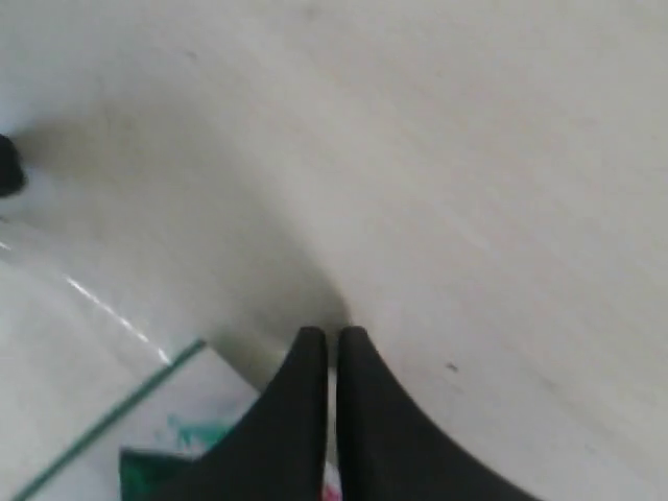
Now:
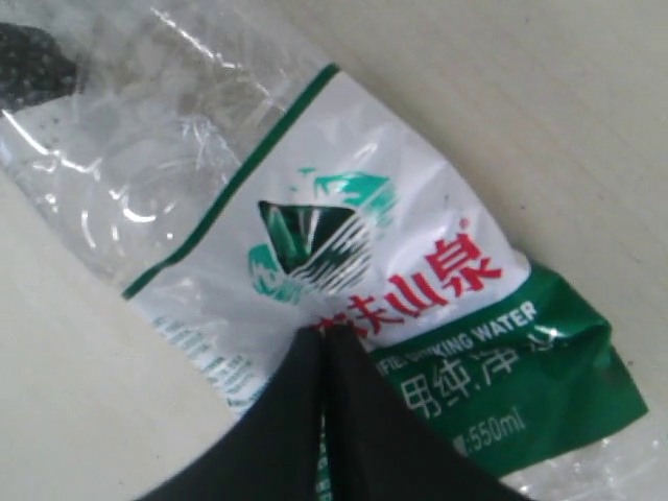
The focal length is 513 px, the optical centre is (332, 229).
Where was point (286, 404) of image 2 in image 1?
on the gripper
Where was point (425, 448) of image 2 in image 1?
on the gripper
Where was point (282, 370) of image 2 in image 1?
on the gripper
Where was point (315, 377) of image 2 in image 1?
on the gripper
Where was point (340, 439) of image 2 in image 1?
on the gripper
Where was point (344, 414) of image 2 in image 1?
on the gripper
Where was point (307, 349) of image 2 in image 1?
on the gripper
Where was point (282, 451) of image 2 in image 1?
on the gripper
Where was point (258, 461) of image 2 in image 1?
on the gripper
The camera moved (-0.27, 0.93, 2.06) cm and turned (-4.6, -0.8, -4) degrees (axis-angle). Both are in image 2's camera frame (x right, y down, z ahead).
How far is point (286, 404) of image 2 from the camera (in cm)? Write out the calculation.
Same point in image 1: it moves with the camera, so can't triangulate
Estimated depth ≈ 8.3 cm
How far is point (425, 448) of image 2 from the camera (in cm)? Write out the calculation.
Same point in image 1: it moves with the camera, so can't triangulate
Estimated depth ≈ 7.2 cm
